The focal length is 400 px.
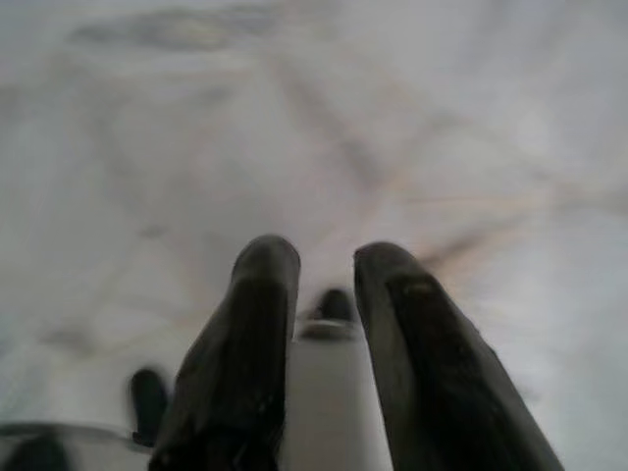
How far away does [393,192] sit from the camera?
663 mm

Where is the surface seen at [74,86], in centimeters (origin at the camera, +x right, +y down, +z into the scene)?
(-45.6, -27.4, 75.8)

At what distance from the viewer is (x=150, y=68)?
749 mm

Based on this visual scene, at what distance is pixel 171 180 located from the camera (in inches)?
28.64

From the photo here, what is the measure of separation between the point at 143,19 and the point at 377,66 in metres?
0.45

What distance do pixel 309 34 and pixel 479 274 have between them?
1.715 feet

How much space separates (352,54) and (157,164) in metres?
0.41

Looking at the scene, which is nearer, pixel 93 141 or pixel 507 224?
pixel 507 224

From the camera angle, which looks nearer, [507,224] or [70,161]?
[507,224]

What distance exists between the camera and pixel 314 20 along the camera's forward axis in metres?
0.74

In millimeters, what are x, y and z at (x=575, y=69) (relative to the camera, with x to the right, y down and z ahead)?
(479, -294, 724)

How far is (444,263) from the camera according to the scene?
0.64 meters

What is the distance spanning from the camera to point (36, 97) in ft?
2.50

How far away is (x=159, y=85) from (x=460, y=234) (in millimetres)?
604

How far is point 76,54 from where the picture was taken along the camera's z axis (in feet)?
2.50

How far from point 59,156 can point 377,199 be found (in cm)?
59.9

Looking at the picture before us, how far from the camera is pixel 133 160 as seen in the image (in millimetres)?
738

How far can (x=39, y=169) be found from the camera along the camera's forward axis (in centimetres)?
75.2

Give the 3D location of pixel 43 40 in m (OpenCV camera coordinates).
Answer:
(-0.519, -0.366, 0.769)

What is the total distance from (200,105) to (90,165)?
0.24 m
